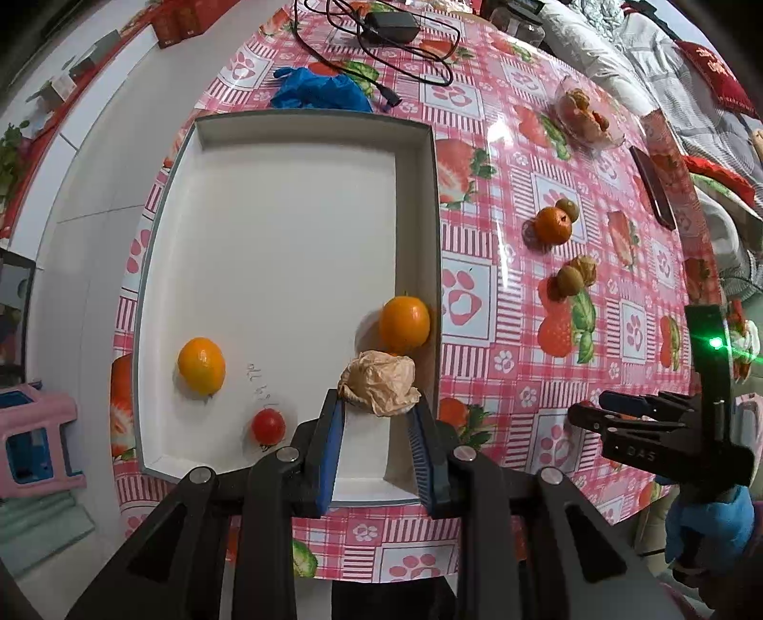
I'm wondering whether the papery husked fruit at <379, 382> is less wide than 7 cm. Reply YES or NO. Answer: YES.
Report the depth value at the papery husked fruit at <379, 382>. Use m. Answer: Its depth is about 0.107 m.
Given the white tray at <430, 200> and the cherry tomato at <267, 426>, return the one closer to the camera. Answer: The nearer one is the cherry tomato.
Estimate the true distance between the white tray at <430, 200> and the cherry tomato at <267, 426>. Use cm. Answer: Somewhere around 19.7 cm.
